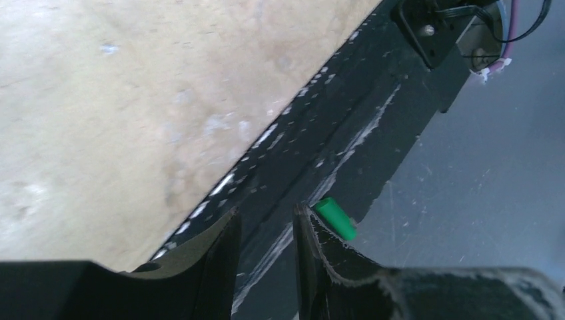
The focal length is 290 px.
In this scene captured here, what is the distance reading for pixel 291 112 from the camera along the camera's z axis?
0.210m

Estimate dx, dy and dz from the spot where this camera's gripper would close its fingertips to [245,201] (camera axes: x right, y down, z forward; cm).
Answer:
(-2.0, 0.2, 4.8)

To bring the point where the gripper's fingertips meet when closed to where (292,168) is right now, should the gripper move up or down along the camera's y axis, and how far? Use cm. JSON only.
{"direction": "up", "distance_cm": 2.0}

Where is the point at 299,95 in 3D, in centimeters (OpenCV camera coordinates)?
(0.9, -5.0, 21.3)

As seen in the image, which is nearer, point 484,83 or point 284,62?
point 284,62

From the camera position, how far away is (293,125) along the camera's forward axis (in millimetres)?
211

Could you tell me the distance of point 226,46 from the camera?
7.36 inches

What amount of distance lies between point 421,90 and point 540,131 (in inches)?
9.54

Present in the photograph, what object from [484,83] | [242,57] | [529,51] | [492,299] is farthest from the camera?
[529,51]

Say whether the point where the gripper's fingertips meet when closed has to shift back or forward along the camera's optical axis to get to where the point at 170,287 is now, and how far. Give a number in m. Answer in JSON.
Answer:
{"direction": "back", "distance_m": 0.099}

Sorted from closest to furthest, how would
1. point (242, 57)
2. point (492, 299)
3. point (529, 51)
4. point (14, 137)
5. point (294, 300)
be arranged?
point (492, 299) → point (14, 137) → point (242, 57) → point (294, 300) → point (529, 51)

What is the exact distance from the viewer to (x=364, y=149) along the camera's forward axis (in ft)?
0.781

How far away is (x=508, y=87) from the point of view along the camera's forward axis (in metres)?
0.336

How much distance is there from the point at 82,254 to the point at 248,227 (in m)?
0.095

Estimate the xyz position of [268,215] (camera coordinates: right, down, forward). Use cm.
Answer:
(-1.3, 3.8, 20.3)

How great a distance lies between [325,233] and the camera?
0.103m

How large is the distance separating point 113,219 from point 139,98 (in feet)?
0.233

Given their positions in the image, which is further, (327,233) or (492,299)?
(327,233)

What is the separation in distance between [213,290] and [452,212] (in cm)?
29.4

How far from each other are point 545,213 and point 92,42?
544mm

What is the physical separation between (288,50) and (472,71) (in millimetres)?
217

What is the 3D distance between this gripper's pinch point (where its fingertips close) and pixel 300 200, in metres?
0.068

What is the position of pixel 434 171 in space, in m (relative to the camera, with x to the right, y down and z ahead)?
(0.145, 0.008, 0.280)

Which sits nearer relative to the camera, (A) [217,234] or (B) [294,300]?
(A) [217,234]

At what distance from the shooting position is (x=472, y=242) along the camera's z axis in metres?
0.318

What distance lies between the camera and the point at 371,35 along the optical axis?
24.1cm

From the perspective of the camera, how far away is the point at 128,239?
166 millimetres
